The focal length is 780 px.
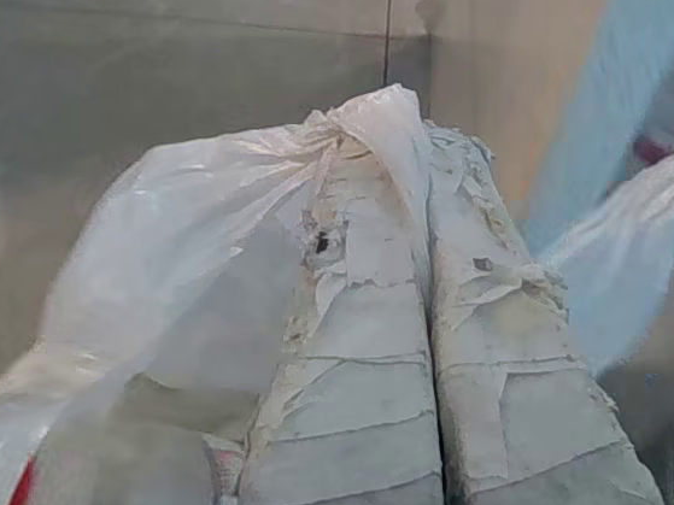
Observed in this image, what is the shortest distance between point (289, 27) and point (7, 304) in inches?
20.91

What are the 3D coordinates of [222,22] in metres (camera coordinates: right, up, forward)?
(-0.162, 0.323, 1.079)

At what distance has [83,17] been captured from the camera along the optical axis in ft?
3.516

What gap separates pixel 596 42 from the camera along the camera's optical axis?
1.080 feet

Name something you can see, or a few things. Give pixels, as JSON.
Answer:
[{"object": "trash bag", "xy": [142, 263]}]

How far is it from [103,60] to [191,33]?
0.125 m

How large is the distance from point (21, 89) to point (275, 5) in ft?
1.205

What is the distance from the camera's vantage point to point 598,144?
0.374 m

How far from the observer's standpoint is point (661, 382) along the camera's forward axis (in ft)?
2.824

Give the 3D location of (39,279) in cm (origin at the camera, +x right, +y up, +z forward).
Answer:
(-31.9, -2.7, 84.0)

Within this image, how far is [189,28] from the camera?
3.509 ft

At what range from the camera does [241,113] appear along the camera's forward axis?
0.988 m

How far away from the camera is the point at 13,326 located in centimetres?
81.0

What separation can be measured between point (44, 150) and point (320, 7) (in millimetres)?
434

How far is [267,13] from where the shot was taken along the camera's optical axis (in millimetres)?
1094
